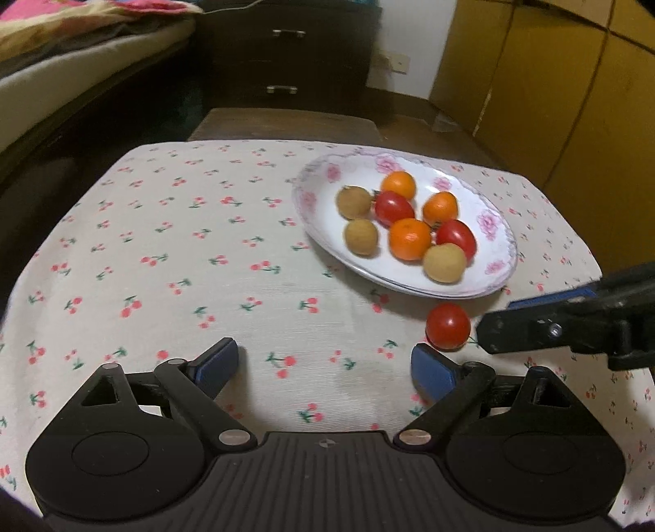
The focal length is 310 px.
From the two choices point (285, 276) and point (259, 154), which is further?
point (259, 154)

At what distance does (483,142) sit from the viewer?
95.4 centimetres

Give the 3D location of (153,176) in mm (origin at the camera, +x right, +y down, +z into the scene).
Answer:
(-178, -104, 268)

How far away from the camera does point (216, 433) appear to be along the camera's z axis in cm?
6.1

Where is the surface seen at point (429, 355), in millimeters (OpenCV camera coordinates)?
(46, 35, 130)

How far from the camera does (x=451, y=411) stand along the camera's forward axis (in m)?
0.07

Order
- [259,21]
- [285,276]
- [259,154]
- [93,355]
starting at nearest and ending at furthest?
[93,355]
[285,276]
[259,154]
[259,21]

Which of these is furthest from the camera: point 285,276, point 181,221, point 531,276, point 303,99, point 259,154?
point 303,99

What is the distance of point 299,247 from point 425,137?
120.7cm

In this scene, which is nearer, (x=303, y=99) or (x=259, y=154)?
(x=259, y=154)

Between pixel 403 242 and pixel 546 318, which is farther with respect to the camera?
pixel 403 242

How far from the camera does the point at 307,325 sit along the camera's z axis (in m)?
0.18

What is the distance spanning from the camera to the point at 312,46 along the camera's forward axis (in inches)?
29.70

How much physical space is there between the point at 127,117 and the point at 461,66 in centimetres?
123.6

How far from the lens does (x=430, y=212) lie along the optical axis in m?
0.24

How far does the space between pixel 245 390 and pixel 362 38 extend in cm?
102.4

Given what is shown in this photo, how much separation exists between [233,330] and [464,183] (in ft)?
0.82

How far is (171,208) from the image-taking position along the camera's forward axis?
0.24 meters

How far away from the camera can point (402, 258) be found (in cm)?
21.6

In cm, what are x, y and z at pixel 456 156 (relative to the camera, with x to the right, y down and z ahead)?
(53.1, -49.0, 110.2)

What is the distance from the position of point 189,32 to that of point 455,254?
0.93 m

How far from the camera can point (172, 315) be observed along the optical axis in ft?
0.55

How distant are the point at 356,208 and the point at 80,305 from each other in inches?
8.48
